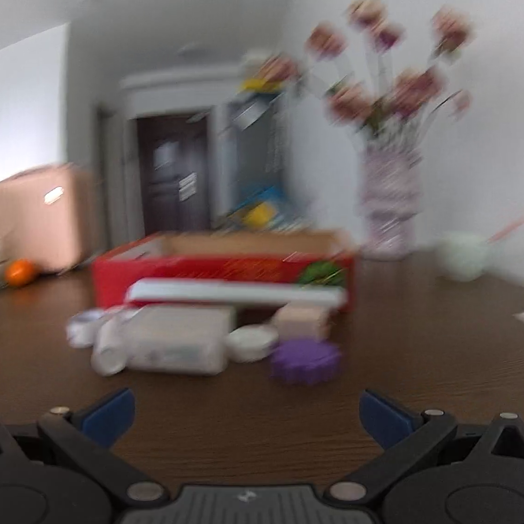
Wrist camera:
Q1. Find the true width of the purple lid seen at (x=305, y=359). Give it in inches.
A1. ~2.2 inches

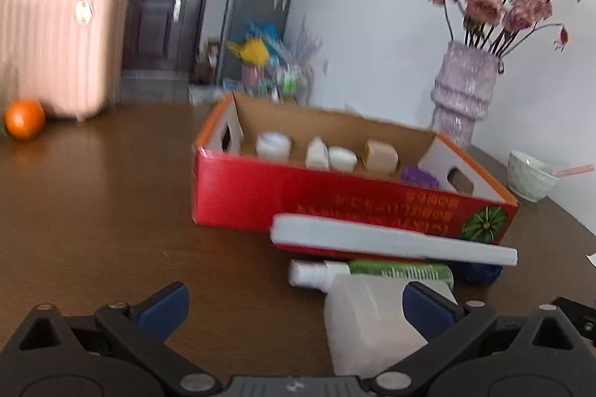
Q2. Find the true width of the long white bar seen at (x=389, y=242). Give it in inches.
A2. ~0.9 inches

